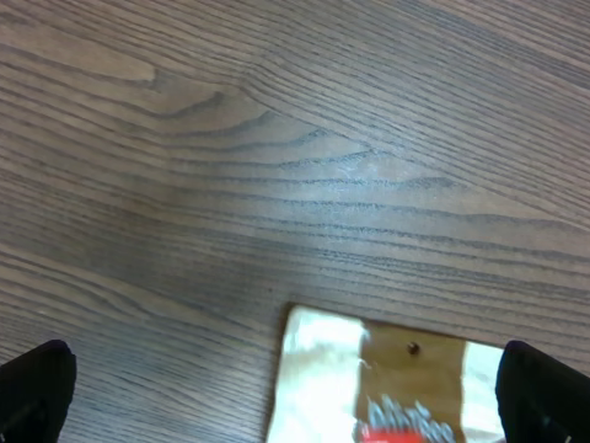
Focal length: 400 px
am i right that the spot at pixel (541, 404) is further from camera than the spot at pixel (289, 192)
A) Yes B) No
B
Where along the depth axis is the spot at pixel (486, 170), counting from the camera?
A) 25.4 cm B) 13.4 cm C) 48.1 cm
A
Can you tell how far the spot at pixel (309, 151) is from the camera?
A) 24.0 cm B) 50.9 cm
A
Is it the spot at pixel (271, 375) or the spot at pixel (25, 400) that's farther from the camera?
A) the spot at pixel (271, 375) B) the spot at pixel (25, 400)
A
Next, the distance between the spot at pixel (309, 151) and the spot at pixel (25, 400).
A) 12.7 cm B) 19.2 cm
B
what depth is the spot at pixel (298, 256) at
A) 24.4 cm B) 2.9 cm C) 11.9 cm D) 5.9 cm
A
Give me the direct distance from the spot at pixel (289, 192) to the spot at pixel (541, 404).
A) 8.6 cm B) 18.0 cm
B
